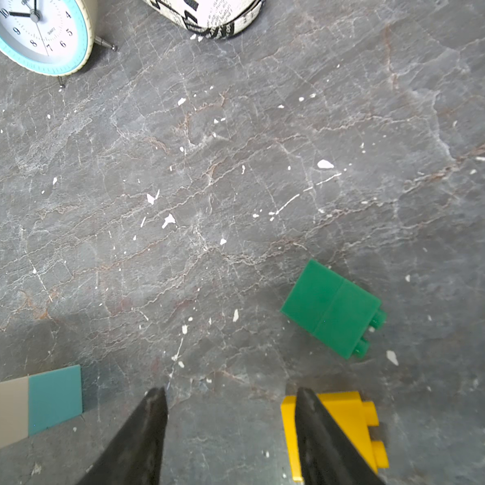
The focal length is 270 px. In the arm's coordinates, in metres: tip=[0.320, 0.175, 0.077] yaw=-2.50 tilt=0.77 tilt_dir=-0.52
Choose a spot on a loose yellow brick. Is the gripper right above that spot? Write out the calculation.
Loose yellow brick: at (352, 416)
Where the gripper would land: (276, 366)
Error right in the image ≈ 0.038 m
Error up in the image ≈ -0.015 m
Image right, in the arm's axes = (cos(yaw), sin(yaw)) = (cos(-2.50), sin(-2.50)) = (-0.801, -0.598)
Image up, in the arm's axes = (-sin(yaw), cos(yaw)) = (0.598, -0.801)
Move = error right × image right + error up × image up = 0.038 × (-0.801, -0.598) + (-0.015) × (0.598, -0.801) = (-0.039, -0.011) m
New position = tip + move = (0.320, 0.175) + (-0.039, -0.011) = (0.281, 0.164) m
Distance to move = √((-0.039)² + (-0.011)²) = 0.041 m
Lined up (within 0.02 m)? 0.041 ≥ 0.02, so no
